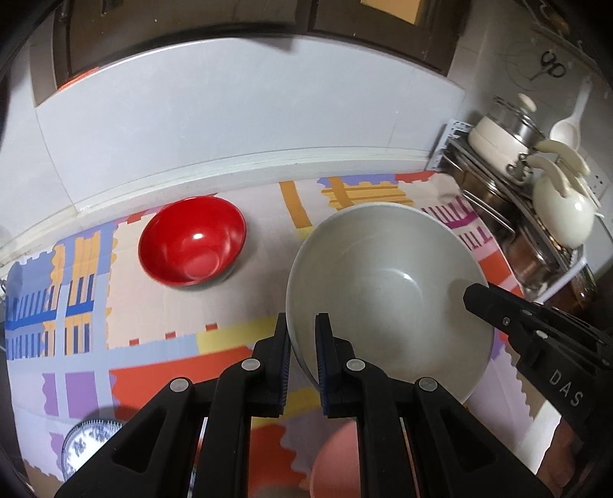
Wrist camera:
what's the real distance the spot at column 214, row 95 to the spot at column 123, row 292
The distance of the spot at column 214, row 95 from the spot at column 123, row 292 is about 27.1 cm.
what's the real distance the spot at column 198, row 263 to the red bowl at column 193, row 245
The distance of the spot at column 198, row 263 from the red bowl at column 193, row 245 is about 2.5 cm.
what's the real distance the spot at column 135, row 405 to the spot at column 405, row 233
The distance of the spot at column 135, row 405 from the spot at column 405, row 233 is about 29.2 cm.
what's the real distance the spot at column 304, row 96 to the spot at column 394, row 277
The distance of the spot at column 304, row 96 from the spot at column 394, row 277 is about 27.4 cm.
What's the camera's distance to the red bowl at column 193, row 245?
In this image, the depth of the red bowl at column 193, row 245 is roughly 26.0 cm.
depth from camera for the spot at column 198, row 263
The depth of the spot at column 198, row 263 is 25.4 cm.
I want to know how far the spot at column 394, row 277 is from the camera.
From where the picture was taken, the spot at column 394, row 277 is about 15.8 cm away.
